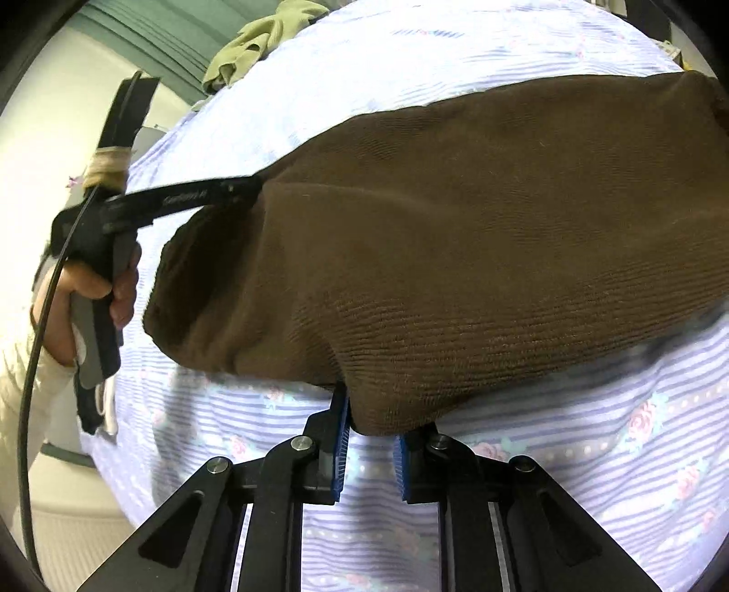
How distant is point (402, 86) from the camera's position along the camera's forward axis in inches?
7.80

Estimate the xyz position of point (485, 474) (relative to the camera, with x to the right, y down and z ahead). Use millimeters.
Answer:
(32, 44, 63)

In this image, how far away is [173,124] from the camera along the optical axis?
144.3 centimetres

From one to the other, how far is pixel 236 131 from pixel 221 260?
295mm

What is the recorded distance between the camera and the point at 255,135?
0.960 feet

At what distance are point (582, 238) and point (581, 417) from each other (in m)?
0.077

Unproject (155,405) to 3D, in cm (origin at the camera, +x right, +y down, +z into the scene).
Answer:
(-25.5, 11.1, 25.0)

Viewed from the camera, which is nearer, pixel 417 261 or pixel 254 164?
pixel 417 261

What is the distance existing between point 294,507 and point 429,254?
10.1 centimetres

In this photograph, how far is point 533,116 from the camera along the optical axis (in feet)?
0.393

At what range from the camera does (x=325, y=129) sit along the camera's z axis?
0.730 feet

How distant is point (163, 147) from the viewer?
0.810 metres

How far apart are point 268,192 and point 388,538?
0.236 m

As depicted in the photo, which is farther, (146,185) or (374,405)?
(146,185)

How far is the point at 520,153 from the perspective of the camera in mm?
122

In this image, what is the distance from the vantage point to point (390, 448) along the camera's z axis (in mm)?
127

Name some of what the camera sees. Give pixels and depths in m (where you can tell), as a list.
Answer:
- pants (479, 227): 0.115 m
- green garment (259, 36)

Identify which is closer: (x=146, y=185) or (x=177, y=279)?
(x=177, y=279)
